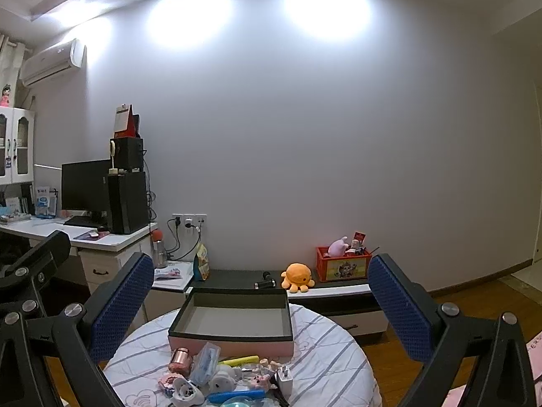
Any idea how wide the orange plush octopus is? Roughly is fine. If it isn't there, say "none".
175 mm.
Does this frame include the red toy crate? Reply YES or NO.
YES.
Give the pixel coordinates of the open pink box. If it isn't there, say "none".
233,320
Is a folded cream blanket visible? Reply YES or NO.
NO.
